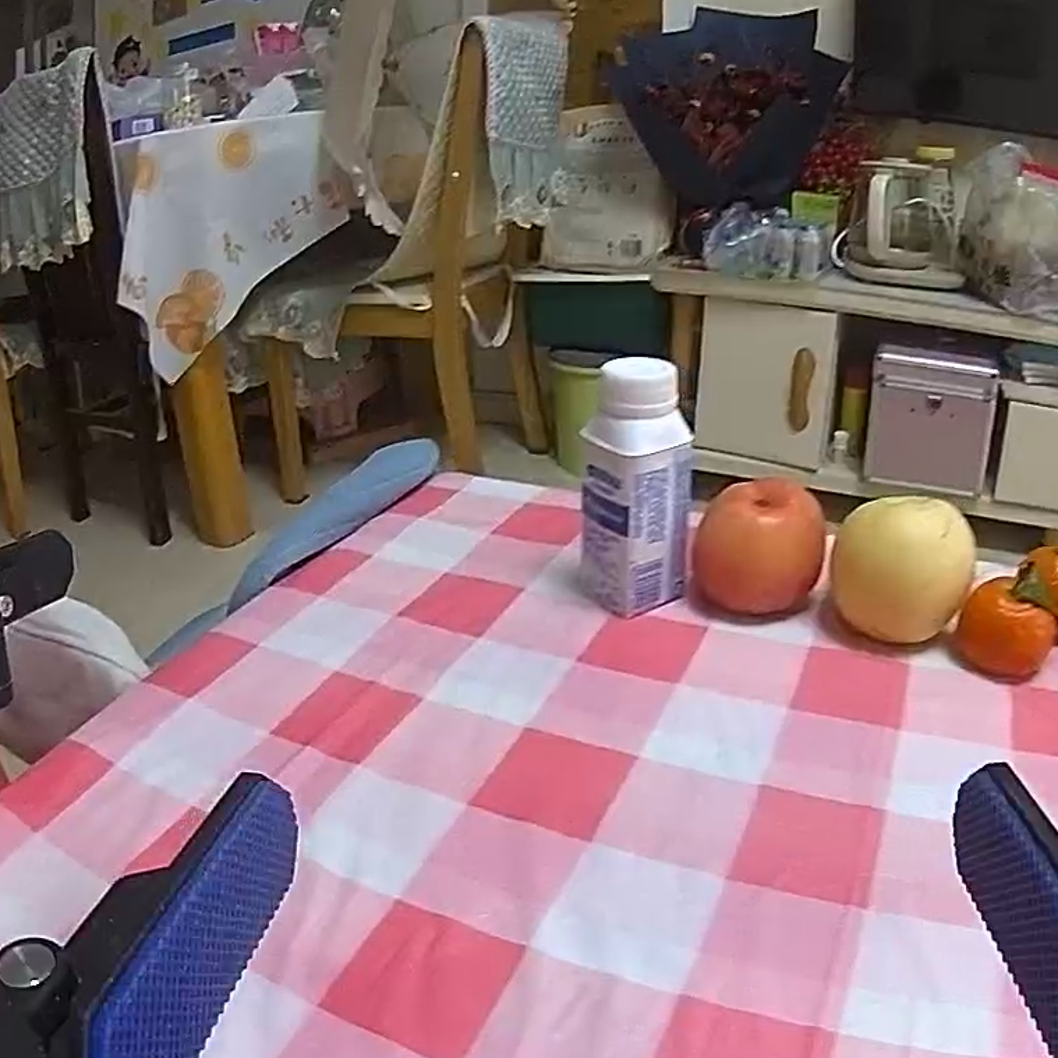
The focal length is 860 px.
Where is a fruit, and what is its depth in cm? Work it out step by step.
Position in the image: (760, 547)
Edges: (758, 480), (758, 619)
Size in the image = 619 - 480 = 139 px
True size ≈ 7.7 cm
Depth = focal length · true size / size in the image = 860 · 7.7 / 139 = 47.6 cm
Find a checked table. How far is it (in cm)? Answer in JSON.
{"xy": [767, 878], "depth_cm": 30.9}
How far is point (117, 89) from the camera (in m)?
1.206
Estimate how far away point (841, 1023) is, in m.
0.249
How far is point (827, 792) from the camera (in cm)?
35.3
